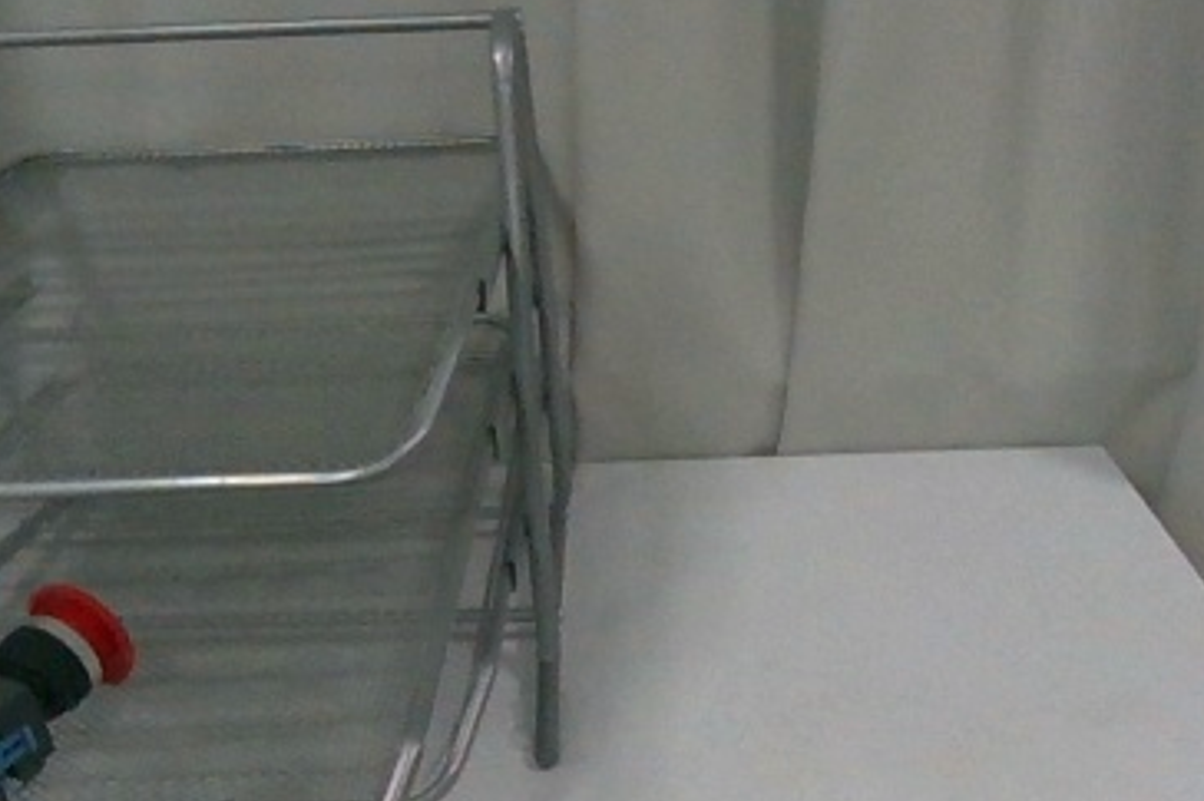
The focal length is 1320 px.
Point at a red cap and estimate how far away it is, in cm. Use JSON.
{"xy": [71, 604], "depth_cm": 40.2}
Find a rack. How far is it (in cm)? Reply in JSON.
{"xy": [305, 478], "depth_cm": 39.9}
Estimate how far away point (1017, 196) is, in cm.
67.4
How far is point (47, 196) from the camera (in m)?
0.651
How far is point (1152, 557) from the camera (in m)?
0.658
